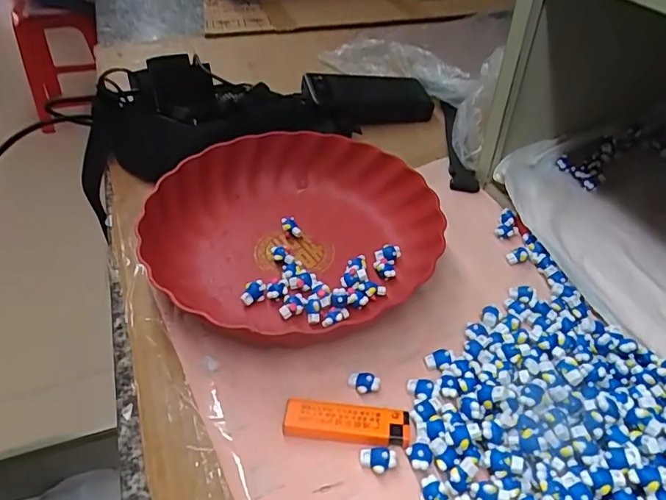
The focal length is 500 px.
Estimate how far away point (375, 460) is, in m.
0.30
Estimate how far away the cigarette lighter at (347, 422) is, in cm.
32.2
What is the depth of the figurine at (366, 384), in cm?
34.5
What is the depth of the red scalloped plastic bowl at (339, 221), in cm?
43.5
